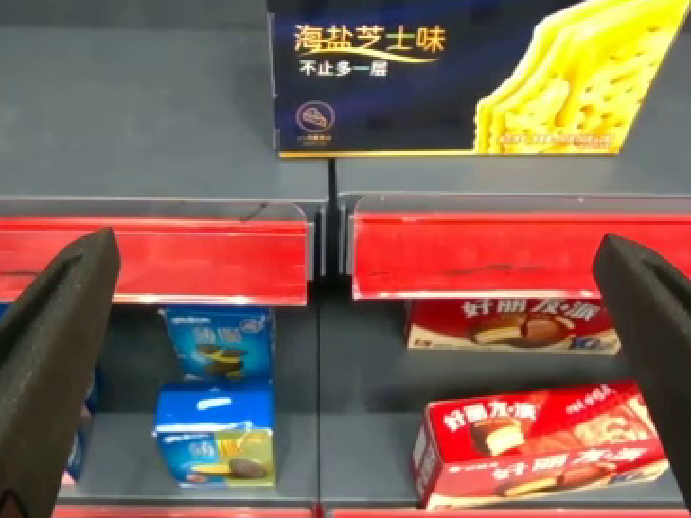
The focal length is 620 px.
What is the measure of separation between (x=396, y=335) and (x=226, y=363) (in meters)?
0.20

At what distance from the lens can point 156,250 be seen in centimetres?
26.3

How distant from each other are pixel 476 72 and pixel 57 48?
0.23 m

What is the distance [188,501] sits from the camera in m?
0.59

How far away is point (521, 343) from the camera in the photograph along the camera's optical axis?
0.68 meters

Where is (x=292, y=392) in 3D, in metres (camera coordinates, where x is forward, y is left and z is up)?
(0.661, 0.058, -0.144)

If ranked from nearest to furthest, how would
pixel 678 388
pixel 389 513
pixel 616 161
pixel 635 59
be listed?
pixel 678 388 < pixel 635 59 < pixel 616 161 < pixel 389 513

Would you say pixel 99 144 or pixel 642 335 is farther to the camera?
pixel 99 144

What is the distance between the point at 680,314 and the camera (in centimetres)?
10.0

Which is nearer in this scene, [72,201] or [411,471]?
[72,201]

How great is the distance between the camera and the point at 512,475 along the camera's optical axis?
0.53 metres

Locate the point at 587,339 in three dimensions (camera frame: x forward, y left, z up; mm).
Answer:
(669, -258, -86)

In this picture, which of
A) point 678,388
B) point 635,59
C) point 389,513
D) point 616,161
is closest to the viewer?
point 678,388

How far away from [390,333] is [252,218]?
0.46 m

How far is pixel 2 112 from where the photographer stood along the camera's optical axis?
0.988ft

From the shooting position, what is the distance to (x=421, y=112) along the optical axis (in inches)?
10.39

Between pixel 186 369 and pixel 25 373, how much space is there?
559mm

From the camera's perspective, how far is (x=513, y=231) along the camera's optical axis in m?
0.27

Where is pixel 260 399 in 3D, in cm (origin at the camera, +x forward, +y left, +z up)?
(50.9, 7.1, -11.8)

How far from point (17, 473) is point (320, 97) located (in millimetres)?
205

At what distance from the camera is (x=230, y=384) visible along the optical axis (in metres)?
0.53

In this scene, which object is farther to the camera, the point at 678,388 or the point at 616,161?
the point at 616,161

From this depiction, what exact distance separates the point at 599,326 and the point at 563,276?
41.0 cm
